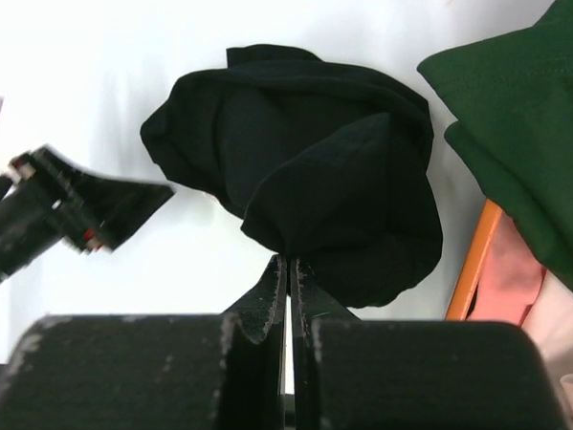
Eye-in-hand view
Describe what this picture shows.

A gripper is over a crumpled black cloth on a white surface, with green and pink fabric at the right and another dark gripper at the left.

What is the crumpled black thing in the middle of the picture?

It is a piece of black fabric, possibly a garment.

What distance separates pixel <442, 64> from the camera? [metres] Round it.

0.20 m

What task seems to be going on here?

Handling or sorting clothes

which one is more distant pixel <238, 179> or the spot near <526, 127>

pixel <238, 179>

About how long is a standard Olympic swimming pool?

50 metres

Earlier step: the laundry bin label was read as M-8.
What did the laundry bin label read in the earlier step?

M-8

